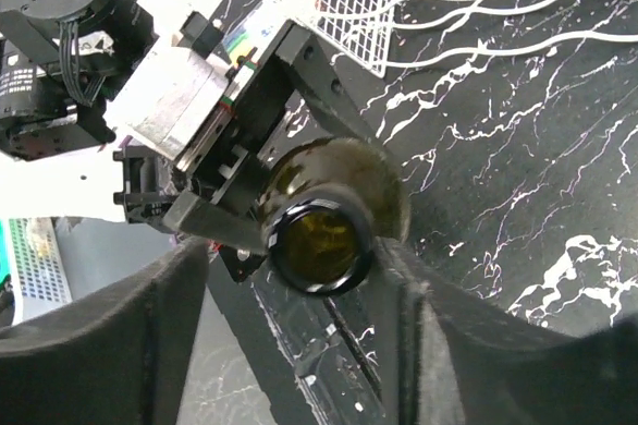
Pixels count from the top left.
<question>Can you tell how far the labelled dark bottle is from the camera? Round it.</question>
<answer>0.13m</answer>
